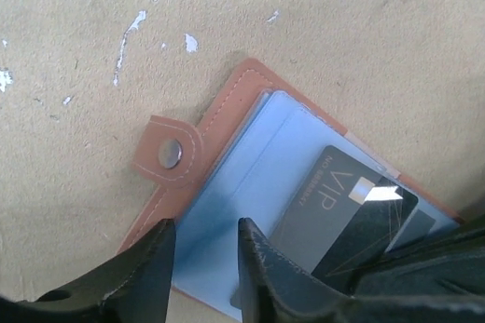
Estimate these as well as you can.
is the holder at column 230, row 200 sitting to the right of the fingers?
A) No
B) Yes
B
Could the fingertips reach the black VIP card at column 342, row 208 only by traveling more than 40 mm in a straight line?
A) Yes
B) No
A
